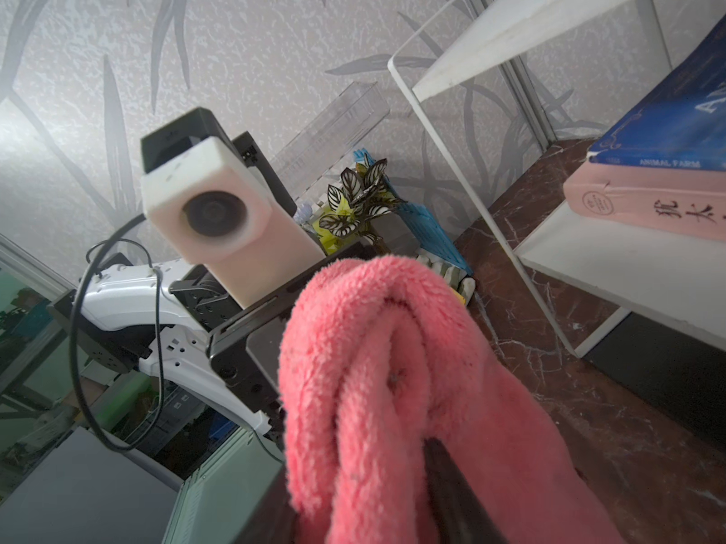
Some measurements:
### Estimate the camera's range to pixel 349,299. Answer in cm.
7.9 centimetres.

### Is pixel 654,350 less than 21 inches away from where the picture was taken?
Yes.

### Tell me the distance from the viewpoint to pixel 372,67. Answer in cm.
66.2 centimetres.

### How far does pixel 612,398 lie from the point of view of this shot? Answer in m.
0.317 metres.

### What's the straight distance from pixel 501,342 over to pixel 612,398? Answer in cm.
15.2 centimetres.

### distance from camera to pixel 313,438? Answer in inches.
2.7 inches.

